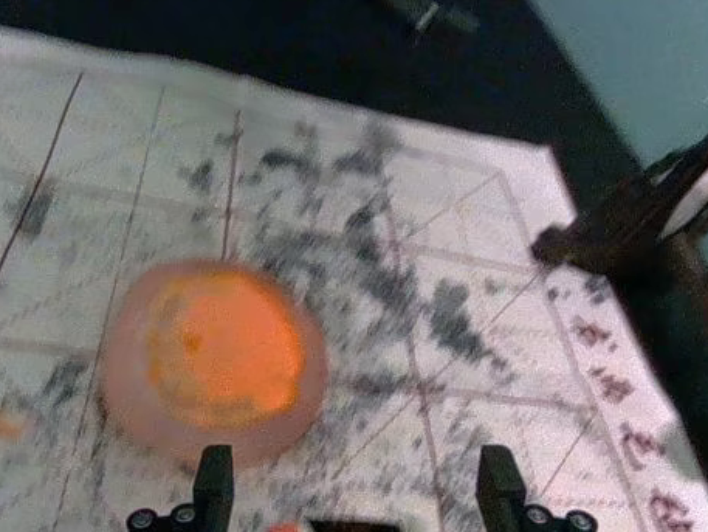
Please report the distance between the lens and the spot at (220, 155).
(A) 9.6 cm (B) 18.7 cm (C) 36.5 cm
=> C
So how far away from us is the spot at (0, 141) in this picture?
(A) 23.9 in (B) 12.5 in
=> B
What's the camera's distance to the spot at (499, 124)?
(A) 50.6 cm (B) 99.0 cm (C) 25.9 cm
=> A
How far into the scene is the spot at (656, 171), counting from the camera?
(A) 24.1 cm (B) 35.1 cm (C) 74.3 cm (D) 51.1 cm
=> B
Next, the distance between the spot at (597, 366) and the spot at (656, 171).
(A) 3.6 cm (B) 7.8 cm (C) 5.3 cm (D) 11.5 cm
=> D
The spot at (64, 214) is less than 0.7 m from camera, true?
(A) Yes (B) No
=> A
